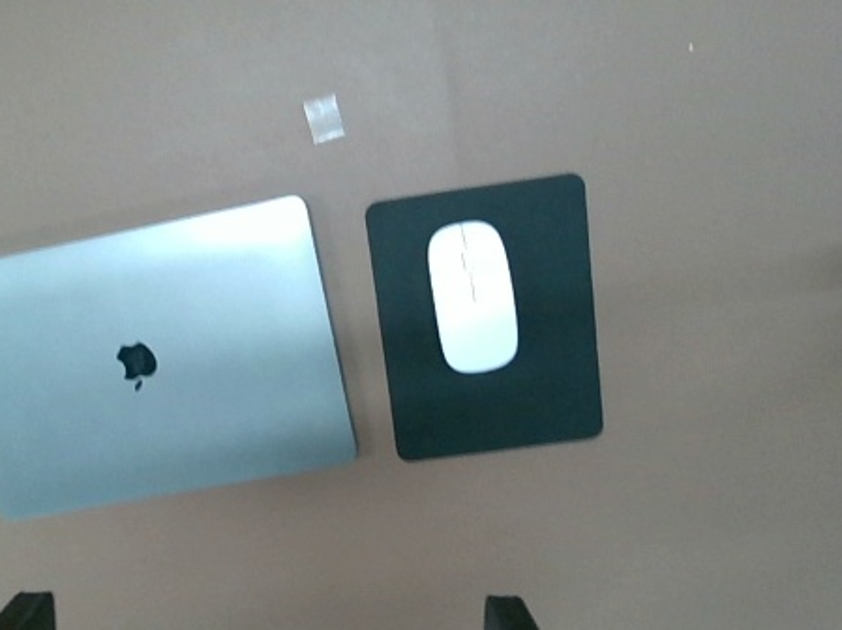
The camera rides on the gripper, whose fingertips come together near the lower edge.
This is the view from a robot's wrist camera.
TCP correction for the mouse located at 467,255 ... 123 millimetres right / 90 millimetres up
the mouse located at 467,255 distance along gripper axis ... 392 millimetres
